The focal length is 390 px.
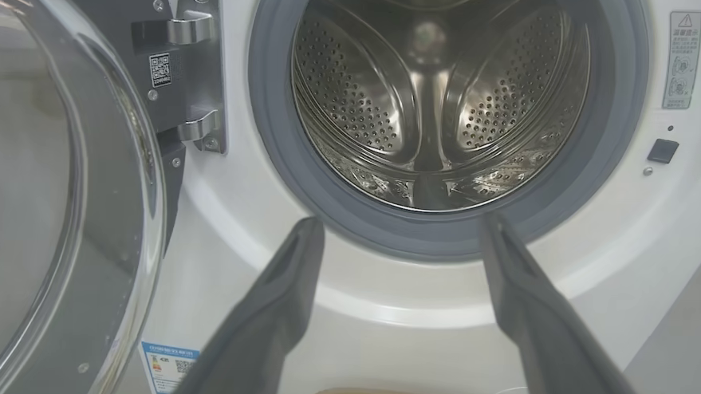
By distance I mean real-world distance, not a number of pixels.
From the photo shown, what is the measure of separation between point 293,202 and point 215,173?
7.4 cm

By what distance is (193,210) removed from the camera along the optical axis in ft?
1.265

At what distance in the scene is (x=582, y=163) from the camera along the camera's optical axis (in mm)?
338

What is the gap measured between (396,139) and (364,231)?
0.354m

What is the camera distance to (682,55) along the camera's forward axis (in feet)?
0.897

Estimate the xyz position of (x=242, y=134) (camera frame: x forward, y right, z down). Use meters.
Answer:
(0.359, -0.093, -0.055)

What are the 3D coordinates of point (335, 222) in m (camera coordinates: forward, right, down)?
(0.394, -0.013, 0.025)

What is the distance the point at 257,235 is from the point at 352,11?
1.328 feet

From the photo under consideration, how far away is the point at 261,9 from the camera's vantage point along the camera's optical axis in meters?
0.303

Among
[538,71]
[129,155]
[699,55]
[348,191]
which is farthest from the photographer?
[538,71]

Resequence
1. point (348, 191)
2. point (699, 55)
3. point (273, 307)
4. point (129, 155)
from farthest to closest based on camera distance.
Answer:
point (348, 191) → point (699, 55) → point (129, 155) → point (273, 307)

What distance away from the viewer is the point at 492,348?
0.445m

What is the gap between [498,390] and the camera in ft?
1.600

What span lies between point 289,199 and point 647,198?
1.144ft

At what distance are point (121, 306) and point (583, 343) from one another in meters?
0.214

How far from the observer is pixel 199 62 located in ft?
1.053

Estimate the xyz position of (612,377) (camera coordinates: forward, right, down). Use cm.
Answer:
(5.5, 4.0, 2.8)

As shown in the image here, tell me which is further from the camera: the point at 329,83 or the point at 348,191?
the point at 329,83

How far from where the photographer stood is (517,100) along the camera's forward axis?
0.652 metres

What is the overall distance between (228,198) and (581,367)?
0.369m

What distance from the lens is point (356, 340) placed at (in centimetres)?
45.4

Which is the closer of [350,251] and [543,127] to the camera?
[350,251]

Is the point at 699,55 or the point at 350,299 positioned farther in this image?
the point at 350,299
